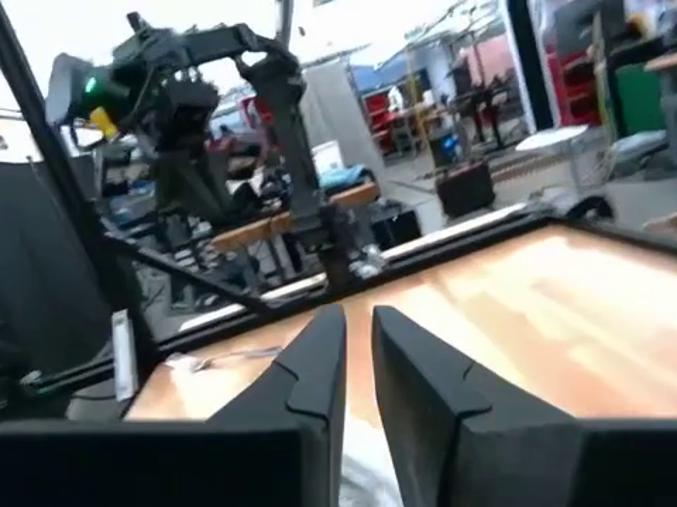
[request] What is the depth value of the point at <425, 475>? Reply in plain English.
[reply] Measured from the camera, the point at <425, 475> is 7.3 cm away.
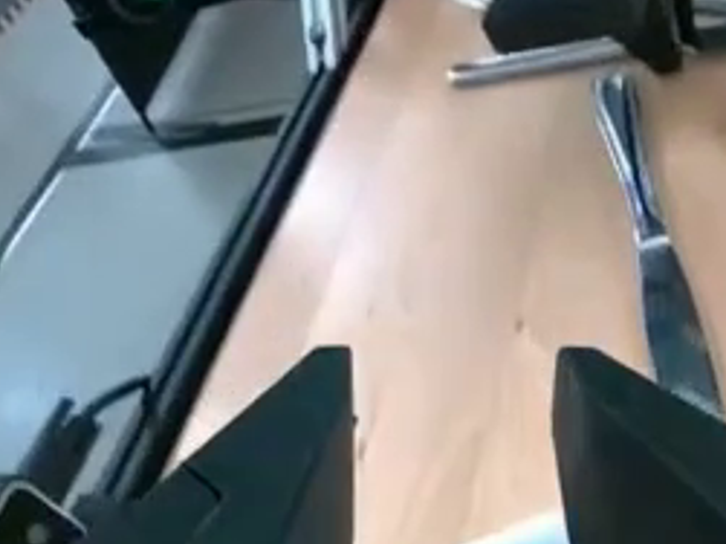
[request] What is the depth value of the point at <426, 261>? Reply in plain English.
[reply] Measured from the camera, the point at <426, 261> is 40.5 cm away.
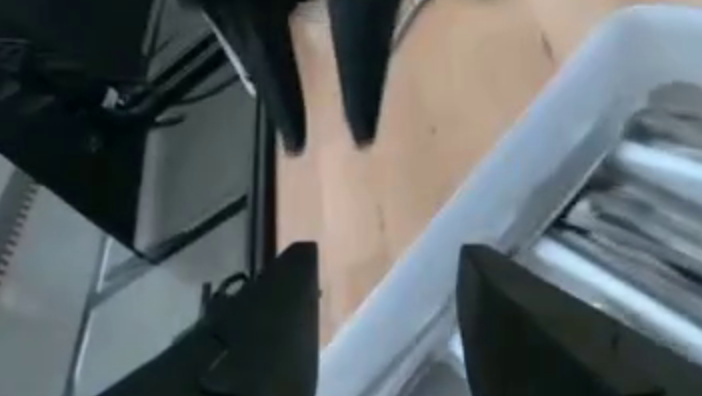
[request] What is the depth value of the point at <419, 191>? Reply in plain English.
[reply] Measured from the camera, the point at <419, 191> is 41.3 cm away.
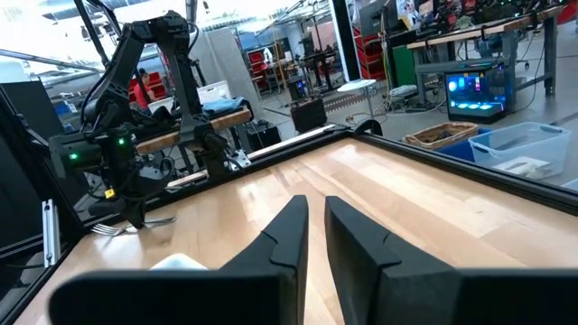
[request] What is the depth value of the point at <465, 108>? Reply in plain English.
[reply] Measured from the camera, the point at <465, 108> is 300.4 cm away.
